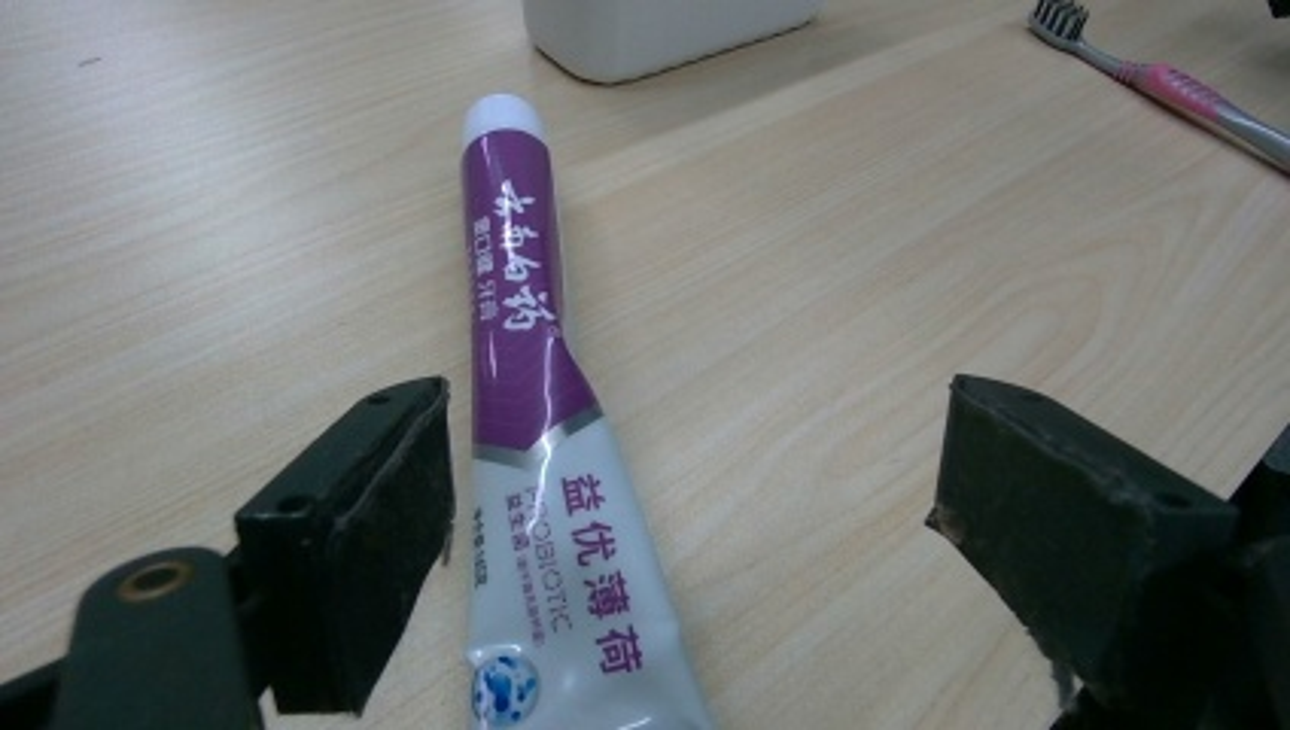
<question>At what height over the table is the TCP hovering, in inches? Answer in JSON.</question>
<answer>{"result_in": 2.0}</answer>
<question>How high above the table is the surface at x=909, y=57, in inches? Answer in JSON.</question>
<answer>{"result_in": 0.0}</answer>
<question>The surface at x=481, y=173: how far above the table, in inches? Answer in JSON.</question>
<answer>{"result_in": 1.1}</answer>
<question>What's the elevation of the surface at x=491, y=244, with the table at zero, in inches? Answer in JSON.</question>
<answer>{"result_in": 1.1}</answer>
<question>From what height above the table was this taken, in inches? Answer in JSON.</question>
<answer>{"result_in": 5.6}</answer>
